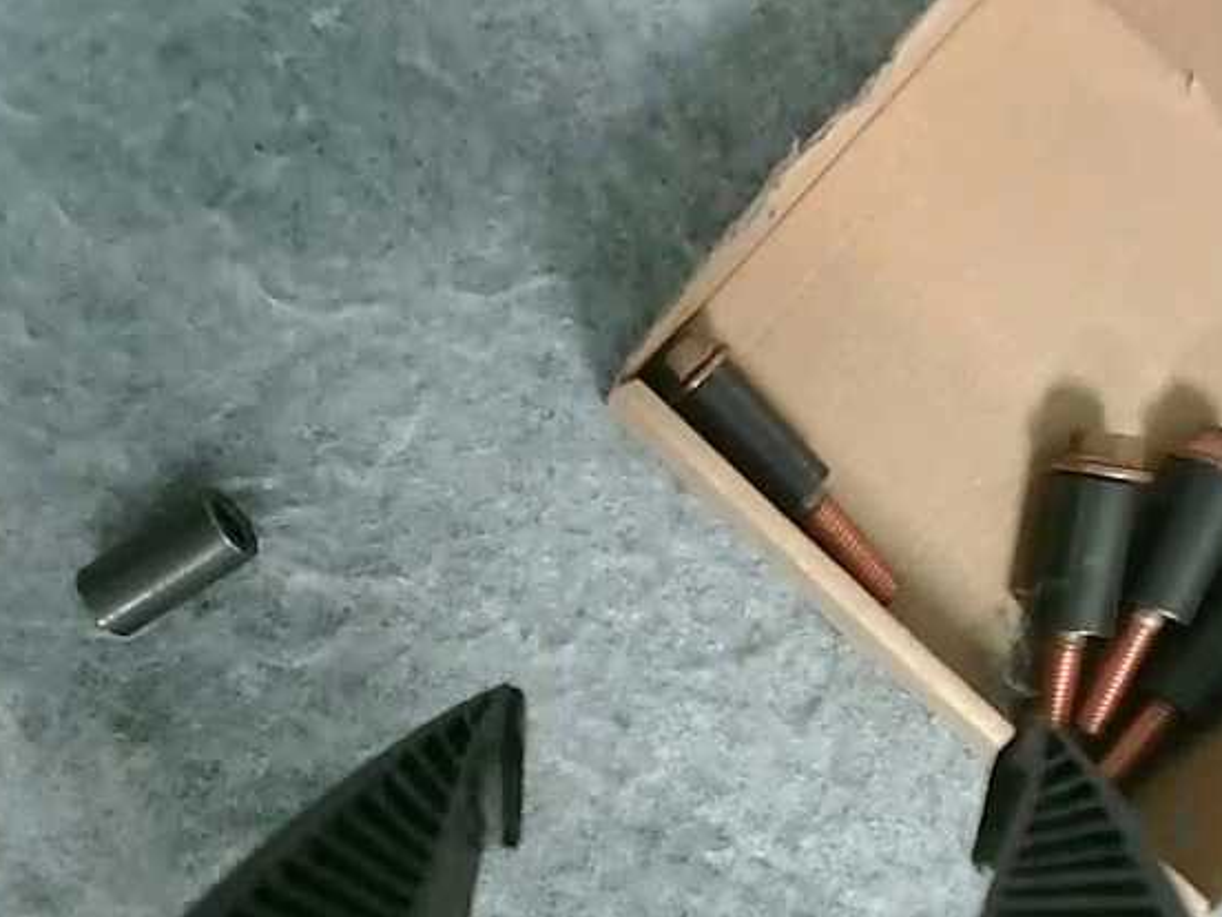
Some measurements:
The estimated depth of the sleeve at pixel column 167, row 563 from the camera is 21.1 centimeters.
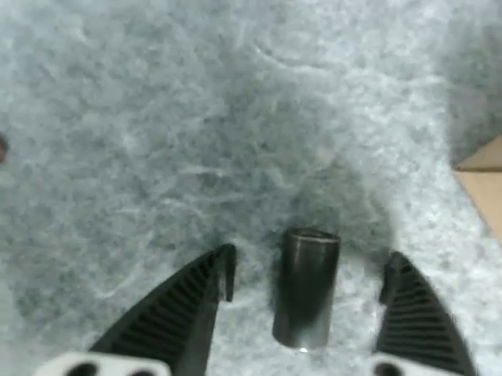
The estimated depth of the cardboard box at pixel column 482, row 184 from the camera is 10.3 centimeters.
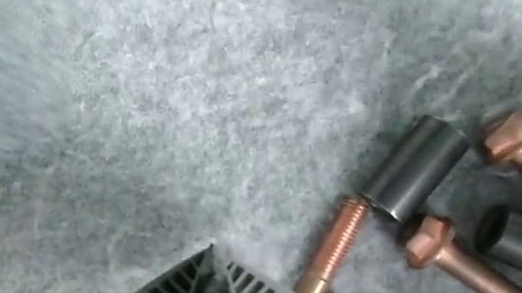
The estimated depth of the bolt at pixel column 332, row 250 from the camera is 14.9 centimeters.
